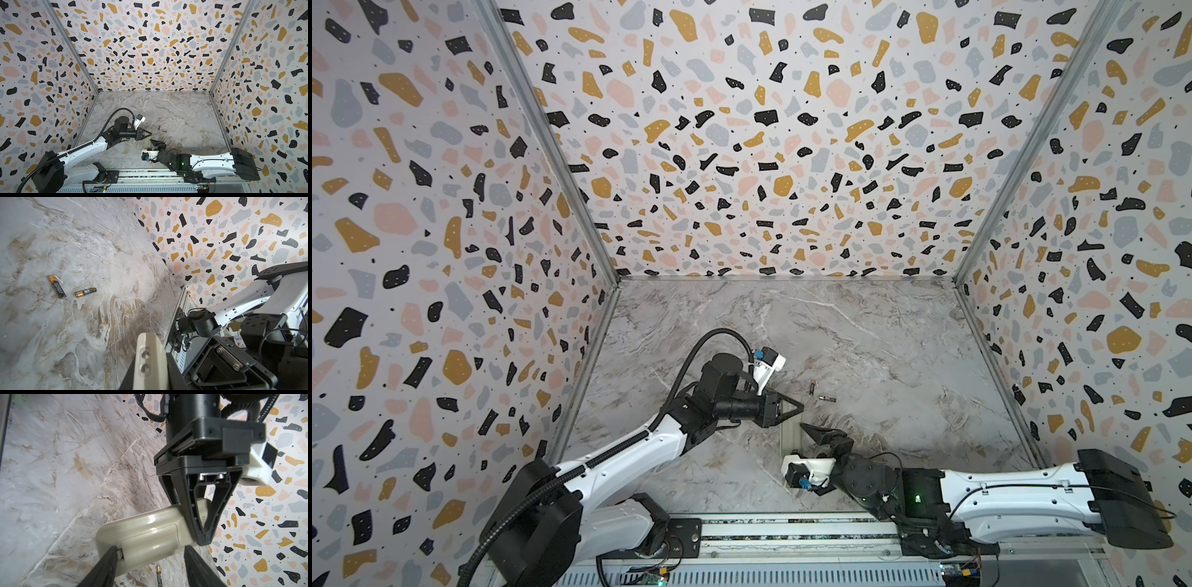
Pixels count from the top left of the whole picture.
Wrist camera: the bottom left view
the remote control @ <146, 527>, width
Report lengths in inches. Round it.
About 2 inches across.
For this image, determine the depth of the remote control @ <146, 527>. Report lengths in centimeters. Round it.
Maybe 10 centimeters.
